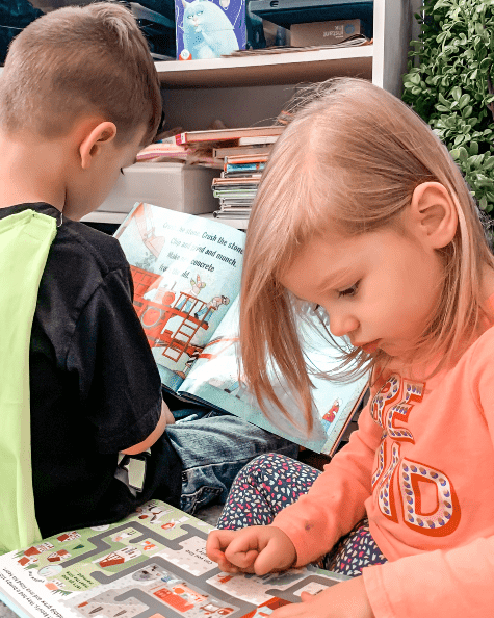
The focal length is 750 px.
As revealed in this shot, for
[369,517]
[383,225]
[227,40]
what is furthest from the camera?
[227,40]

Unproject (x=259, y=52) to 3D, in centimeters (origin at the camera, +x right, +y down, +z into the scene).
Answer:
(2, -48, 143)

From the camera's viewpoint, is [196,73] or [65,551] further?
[196,73]

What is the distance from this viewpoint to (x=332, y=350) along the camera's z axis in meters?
1.25

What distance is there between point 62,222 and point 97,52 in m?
0.25

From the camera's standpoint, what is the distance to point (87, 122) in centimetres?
95

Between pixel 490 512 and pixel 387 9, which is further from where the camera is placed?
pixel 387 9

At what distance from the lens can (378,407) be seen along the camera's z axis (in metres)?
0.76

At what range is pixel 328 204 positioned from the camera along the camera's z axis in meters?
0.61

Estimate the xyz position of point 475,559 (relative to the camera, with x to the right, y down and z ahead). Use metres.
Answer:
(0.16, 0.18, 0.54)

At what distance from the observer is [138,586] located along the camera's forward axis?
0.71 metres

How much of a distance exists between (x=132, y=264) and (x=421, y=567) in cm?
99

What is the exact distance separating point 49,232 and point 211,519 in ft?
1.60

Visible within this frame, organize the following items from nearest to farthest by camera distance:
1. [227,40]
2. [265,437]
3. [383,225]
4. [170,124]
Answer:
1. [383,225]
2. [265,437]
3. [227,40]
4. [170,124]

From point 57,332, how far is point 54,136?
26 cm

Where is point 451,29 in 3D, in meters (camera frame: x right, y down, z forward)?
(0.35, -0.47, 1.30)

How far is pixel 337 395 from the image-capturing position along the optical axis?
121 cm

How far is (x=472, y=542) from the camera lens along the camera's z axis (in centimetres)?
56

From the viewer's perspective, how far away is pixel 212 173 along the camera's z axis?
166cm

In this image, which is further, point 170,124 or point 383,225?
point 170,124

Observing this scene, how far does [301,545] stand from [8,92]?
0.65 meters

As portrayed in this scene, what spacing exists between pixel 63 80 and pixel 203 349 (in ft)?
1.78

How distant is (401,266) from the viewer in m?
0.62
